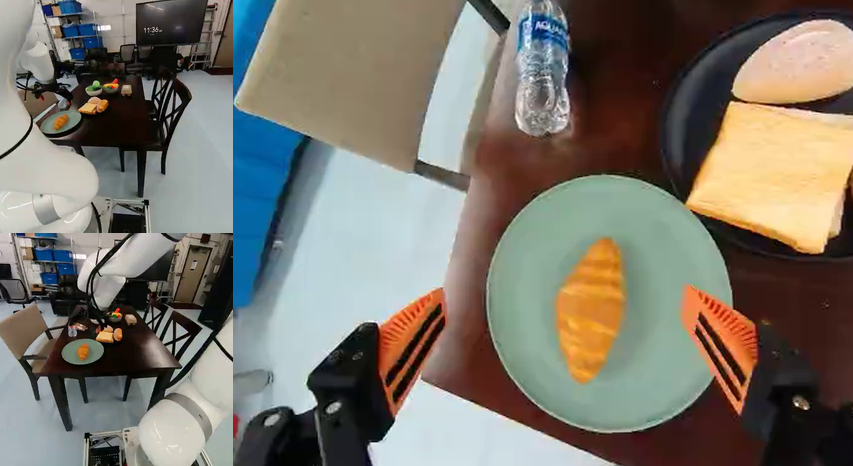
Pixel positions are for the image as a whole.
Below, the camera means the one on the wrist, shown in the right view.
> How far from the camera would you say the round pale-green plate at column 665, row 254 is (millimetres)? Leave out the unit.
297
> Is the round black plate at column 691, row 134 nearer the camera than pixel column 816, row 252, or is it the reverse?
pixel column 816, row 252
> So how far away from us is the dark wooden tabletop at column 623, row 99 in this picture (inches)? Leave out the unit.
13.9
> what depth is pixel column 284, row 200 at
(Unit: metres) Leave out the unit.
1.805
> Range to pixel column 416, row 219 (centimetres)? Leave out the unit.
138.9
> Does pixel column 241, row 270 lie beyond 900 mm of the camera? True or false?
true
